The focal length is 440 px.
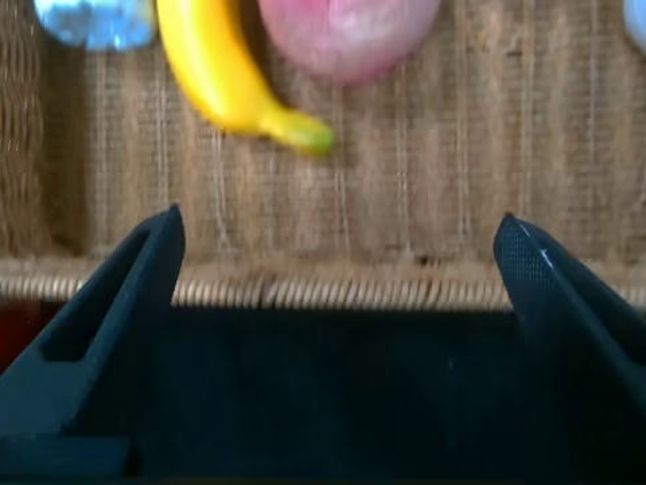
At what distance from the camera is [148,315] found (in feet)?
0.312

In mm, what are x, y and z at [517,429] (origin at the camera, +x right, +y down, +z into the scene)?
(93, 89, 210)

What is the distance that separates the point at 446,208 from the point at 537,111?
6.0 cm

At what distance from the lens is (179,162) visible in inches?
8.36

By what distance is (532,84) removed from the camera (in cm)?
20.3

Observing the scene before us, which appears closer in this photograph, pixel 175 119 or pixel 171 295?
pixel 171 295

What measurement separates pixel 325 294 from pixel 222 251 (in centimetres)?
8.3

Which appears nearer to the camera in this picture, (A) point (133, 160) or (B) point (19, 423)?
(B) point (19, 423)

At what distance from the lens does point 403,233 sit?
0.680 ft

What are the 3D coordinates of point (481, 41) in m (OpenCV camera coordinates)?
(0.073, -0.093, 0.204)

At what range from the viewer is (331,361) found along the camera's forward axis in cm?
21.4

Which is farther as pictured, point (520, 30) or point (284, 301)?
point (520, 30)

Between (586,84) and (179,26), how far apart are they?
0.588 ft

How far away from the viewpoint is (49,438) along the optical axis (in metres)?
0.062

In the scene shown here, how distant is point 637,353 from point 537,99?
15.2 centimetres

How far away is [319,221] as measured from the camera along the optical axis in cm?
20.9

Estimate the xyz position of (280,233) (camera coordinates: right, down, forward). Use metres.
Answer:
(-0.021, -0.004, 0.211)

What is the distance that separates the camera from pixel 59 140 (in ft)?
0.705

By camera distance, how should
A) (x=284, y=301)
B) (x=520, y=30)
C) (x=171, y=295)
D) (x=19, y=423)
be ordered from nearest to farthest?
(x=19, y=423)
(x=171, y=295)
(x=284, y=301)
(x=520, y=30)

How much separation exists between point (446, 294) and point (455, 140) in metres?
0.091

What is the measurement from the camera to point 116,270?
0.096 meters

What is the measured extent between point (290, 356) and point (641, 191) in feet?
0.585

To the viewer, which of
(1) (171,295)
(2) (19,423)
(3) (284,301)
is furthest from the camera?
(3) (284,301)
